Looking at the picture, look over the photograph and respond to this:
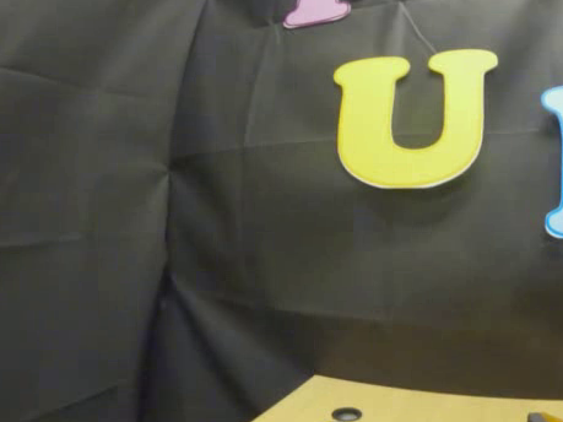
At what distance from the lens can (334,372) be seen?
850mm

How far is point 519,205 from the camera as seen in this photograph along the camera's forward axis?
2.146 feet

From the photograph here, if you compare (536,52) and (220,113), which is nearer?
(536,52)

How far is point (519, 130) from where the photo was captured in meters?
0.662

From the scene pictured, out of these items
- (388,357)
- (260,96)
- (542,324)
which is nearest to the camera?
(542,324)

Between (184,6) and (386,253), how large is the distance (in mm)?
1073

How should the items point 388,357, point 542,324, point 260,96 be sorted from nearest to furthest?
point 542,324, point 388,357, point 260,96

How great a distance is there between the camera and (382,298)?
793 millimetres

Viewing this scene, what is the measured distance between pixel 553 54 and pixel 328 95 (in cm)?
51.8

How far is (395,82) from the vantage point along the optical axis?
804 mm

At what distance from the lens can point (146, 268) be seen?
3.399ft

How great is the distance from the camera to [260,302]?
0.936 meters

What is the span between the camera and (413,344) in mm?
755

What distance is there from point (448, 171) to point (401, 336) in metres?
0.414

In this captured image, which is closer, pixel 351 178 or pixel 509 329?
pixel 509 329

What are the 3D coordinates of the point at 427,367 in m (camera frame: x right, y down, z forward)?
(0.296, 0.384, 0.738)

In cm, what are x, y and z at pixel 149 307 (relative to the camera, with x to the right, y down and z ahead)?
(-38.4, 27.8, 102.4)

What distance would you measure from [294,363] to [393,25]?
95.4 cm

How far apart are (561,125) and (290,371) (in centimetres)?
88.4

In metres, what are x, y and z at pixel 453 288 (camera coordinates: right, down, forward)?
(0.340, 0.178, 0.717)

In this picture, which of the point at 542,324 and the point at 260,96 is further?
the point at 260,96

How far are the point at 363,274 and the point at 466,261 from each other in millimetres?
223

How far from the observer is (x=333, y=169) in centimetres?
86.1
